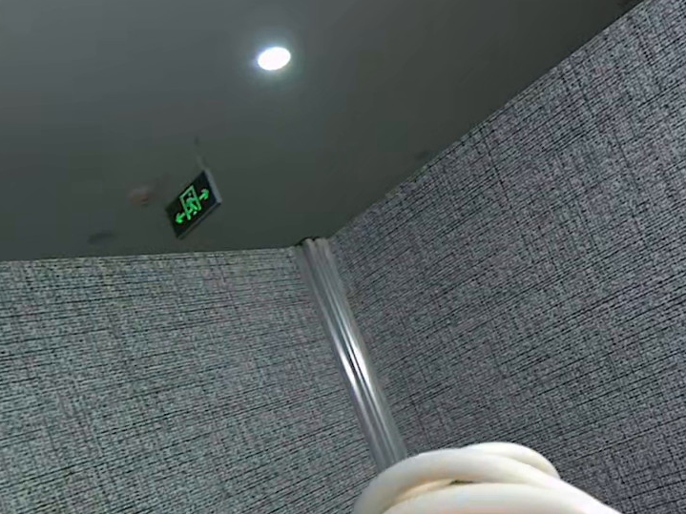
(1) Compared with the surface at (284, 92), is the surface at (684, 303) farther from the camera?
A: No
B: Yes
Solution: A
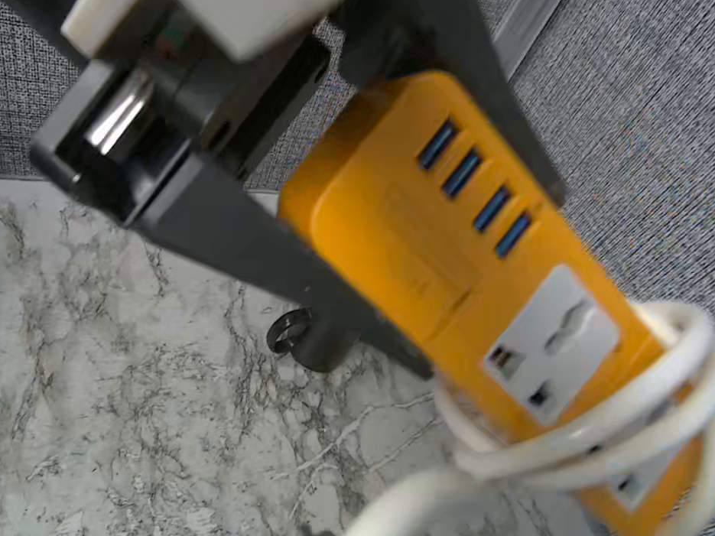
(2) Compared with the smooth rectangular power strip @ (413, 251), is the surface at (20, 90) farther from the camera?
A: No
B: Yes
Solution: B
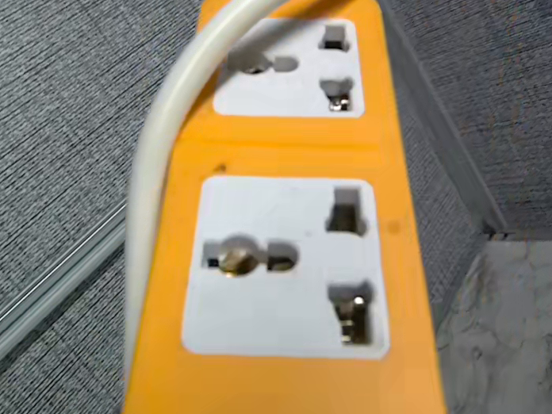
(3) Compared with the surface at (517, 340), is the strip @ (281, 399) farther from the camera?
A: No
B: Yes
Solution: A
